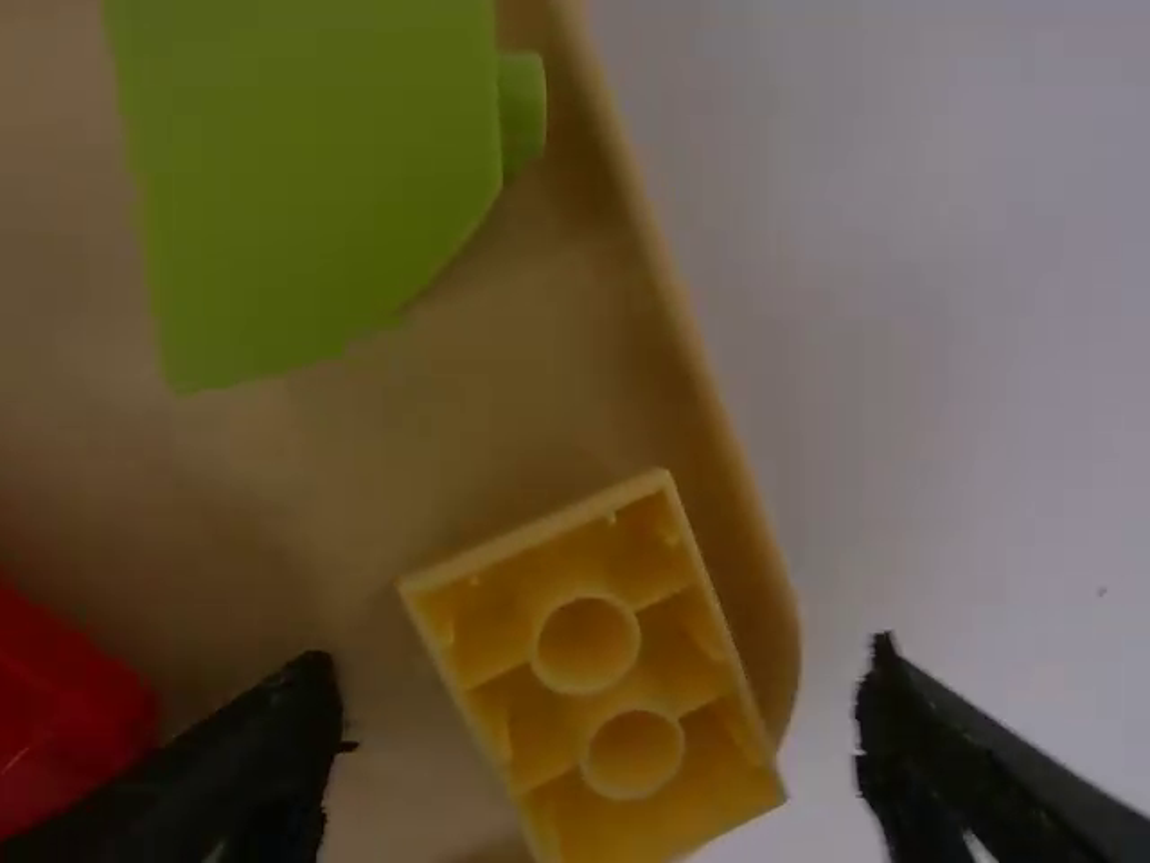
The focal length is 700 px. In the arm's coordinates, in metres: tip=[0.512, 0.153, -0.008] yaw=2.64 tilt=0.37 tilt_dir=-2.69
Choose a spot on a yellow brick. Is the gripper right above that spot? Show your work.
Yellow brick: at (633, 752)
Going straight down, the gripper lands at: (593, 693)
Offset right in the picture ≈ 0.003 m
Offset up in the picture ≈ -0.004 m
Picture right, in the arm's axes = (cos(yaw), sin(yaw)) = (cos(2.64), sin(2.64)) = (-0.877, 0.481)
Picture up, in the arm's axes = (-sin(yaw), cos(yaw)) = (-0.481, -0.877)
Move = offset right · picture right + offset up · picture up = 0.003 · (-0.877, 0.481) + (-0.004) · (-0.481, -0.877) = (-0.001, 0.005) m
New position = tip + move = (0.512, 0.153) + (-0.001, 0.005) = (0.511, 0.158) m
Length of the move = √((-0.001)² + 0.005²) = 0.005 m
Lined up (within 0.02 m)? 0.005 < 0.02, so yes
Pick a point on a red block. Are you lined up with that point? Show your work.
Red block: at (63, 703)
Going straight down, the gripper lands at: (593, 693)
Offset right in the picture ≈ -0.059 m
Offset up in the picture ≈ 0.010 m
Picture right, in the arm's axes = (cos(yaw), sin(yaw)) = (cos(2.64), sin(2.64)) = (-0.877, 0.481)
Picture up, in the arm's axes = (-sin(yaw), cos(yaw)) = (-0.481, -0.877)
Move = offset right · picture right + offset up · picture up = -0.059 · (-0.877, 0.481) + 0.010 · (-0.481, -0.877) = (0.047, -0.037) m
New position = tip + move = (0.512, 0.153) + (0.047, -0.037) = (0.559, 0.116) m
Length of the move = √(0.047² + (-0.037)²) = 0.060 m
Lined up (within 0.02 m)? 0.060 ≥ 0.02, so no
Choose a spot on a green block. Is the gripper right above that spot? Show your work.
Green block: at (326, 180)
Going straight down, the gripper lands at: (593, 693)
Offset right in the picture ≈ -0.027 m
Offset up in the picture ≈ 0.060 m
Picture right, in the arm's axes = (cos(yaw), sin(yaw)) = (cos(2.64), sin(2.64)) = (-0.877, 0.481)
Picture up, in the arm's axes = (-sin(yaw), cos(yaw)) = (-0.481, -0.877)
Move = offset right · picture right + offset up · picture up = -0.027 · (-0.877, 0.481) + 0.060 · (-0.481, -0.877) = (-0.005, -0.066) m
New position = tip + move = (0.512, 0.153) + (-0.005, -0.066) = (0.507, 0.087) m
Length of the move = √((-0.005)² + (-0.066)²) = 0.066 m
Lined up (within 0.02 m)? 0.066 ≥ 0.02, so no
